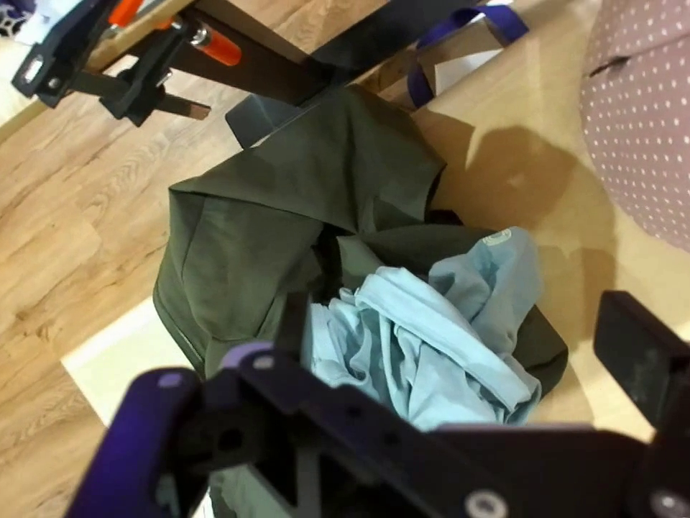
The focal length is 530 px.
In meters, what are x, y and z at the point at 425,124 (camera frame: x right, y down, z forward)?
(0.091, -0.152, 0.592)

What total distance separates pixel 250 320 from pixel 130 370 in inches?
12.09

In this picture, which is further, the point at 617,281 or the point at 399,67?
the point at 399,67

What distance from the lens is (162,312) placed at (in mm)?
698

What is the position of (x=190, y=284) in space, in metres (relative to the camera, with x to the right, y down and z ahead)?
(-0.164, 0.027, 0.563)

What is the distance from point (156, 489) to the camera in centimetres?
8.2

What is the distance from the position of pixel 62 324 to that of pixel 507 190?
1.151 m

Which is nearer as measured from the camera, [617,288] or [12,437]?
[617,288]

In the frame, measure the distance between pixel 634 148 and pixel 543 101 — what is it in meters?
0.144

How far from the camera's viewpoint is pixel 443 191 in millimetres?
599

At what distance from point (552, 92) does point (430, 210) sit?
0.606ft

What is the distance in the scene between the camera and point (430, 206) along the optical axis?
0.548 meters

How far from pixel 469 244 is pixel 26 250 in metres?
1.179

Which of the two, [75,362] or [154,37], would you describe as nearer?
[154,37]

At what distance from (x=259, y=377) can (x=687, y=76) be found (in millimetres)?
372

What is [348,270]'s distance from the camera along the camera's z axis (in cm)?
48.0

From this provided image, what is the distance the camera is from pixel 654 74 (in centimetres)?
38.5

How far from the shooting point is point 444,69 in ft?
2.445

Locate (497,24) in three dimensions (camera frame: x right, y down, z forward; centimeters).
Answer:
(20.0, -30.8, 68.8)

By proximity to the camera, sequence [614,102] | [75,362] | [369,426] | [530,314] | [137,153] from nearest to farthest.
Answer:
[369,426] < [614,102] < [530,314] < [75,362] < [137,153]

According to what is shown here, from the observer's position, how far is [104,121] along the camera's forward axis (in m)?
1.191

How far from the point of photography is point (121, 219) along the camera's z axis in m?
1.223

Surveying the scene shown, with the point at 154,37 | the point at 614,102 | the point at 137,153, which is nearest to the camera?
the point at 154,37
